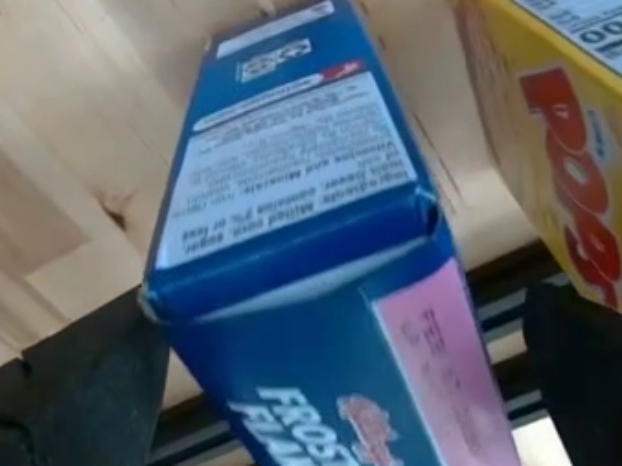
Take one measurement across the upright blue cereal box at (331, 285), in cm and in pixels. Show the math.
True size ≈ 3.9 cm
Edge pixels: (169, 340), (453, 245)
Size in pixels = √((453 - 169)² + (340 - 245)²) = 299 px
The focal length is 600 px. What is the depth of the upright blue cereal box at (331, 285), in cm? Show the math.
Distance from the camera = focal length × true size / size in pixels = 600 × 3.9 / 299 = 7.8 cm
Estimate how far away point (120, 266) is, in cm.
22.1
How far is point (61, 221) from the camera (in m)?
0.21
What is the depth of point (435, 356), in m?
0.08
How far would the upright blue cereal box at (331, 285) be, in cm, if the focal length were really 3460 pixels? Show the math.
Distance from the camera = focal length × true size / size in pixels = 3460 × 3.9 / 299 = 45.1 cm
